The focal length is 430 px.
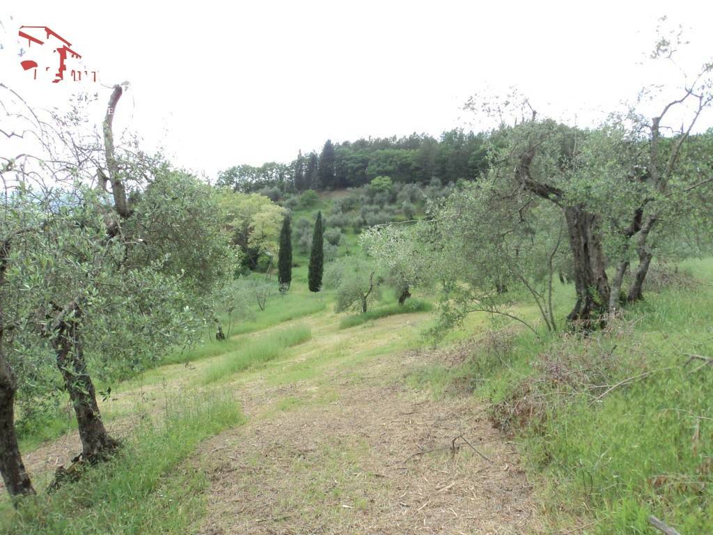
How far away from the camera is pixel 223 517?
4.79 meters

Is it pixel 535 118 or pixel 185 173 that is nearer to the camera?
pixel 185 173

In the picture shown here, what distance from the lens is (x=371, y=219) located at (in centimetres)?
6562

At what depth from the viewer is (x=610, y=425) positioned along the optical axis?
15.2 feet

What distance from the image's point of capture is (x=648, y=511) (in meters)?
3.44

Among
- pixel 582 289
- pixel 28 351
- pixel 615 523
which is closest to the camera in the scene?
pixel 615 523

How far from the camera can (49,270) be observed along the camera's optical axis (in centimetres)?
418

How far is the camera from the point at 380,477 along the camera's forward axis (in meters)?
5.27

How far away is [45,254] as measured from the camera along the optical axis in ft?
13.8

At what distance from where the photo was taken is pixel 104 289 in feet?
15.7

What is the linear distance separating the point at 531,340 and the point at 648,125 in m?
5.53

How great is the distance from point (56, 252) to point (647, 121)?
11.3 meters

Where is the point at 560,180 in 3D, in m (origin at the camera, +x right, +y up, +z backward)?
(4.59, 1.97, -9.64)

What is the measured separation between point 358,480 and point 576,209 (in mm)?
7300

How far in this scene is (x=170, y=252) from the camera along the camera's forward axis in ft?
24.0

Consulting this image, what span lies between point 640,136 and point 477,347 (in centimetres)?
618

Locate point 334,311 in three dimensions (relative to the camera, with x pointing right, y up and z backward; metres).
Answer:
(-1.53, -3.07, -29.73)

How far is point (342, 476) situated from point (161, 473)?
2483mm

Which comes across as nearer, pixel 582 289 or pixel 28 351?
pixel 28 351

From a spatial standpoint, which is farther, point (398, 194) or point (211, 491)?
point (398, 194)

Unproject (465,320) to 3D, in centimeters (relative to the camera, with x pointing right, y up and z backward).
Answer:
(417, -204, -1638)

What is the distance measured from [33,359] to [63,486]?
2.19 m

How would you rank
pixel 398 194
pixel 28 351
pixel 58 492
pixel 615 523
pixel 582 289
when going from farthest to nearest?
pixel 398 194 > pixel 582 289 > pixel 58 492 > pixel 28 351 > pixel 615 523
